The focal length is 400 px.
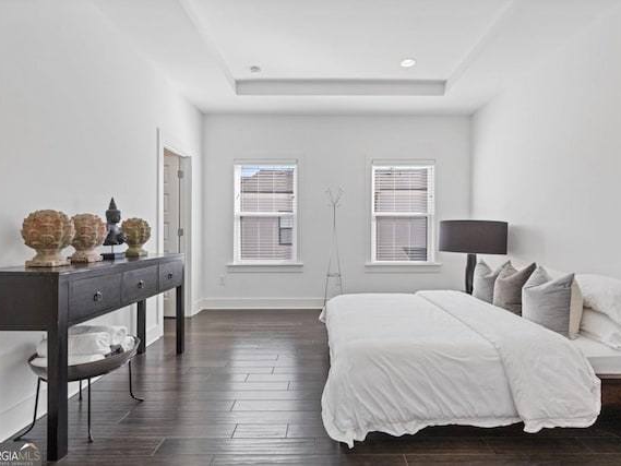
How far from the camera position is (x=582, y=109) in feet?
10.3

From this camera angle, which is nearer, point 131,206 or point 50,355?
point 50,355

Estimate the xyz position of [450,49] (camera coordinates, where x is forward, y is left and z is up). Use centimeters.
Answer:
(383, -134, 175)

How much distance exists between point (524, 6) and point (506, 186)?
6.69 feet

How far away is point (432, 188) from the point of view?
5516mm

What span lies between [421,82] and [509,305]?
2.82 meters

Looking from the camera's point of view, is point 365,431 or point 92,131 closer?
point 365,431

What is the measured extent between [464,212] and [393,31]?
2.84 m

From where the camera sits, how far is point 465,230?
411 cm

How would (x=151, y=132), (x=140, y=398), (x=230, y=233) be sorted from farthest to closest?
(x=230, y=233), (x=151, y=132), (x=140, y=398)

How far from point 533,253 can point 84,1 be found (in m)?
4.24

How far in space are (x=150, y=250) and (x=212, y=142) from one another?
208 cm

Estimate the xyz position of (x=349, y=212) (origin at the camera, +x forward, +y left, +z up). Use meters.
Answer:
(5.48, -0.54, 0.28)

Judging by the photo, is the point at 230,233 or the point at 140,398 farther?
the point at 230,233

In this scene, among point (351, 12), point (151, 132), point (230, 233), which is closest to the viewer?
point (351, 12)

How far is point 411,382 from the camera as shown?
80.7 inches

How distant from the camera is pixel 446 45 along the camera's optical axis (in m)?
3.74

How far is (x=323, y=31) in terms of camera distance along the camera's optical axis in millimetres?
3494

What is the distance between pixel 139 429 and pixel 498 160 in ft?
14.4

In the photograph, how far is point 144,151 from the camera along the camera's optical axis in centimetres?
380

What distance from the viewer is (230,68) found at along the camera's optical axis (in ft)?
14.1

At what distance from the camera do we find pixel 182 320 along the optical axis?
3670mm

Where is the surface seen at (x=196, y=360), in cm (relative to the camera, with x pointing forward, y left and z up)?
(344, 95, -108)
